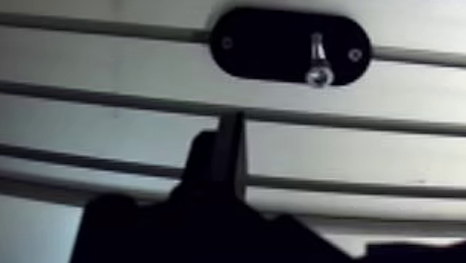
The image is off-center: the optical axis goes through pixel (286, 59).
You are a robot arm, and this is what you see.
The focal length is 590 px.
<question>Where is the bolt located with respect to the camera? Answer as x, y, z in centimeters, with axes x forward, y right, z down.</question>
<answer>(34.2, 1.8, 0.0)</answer>
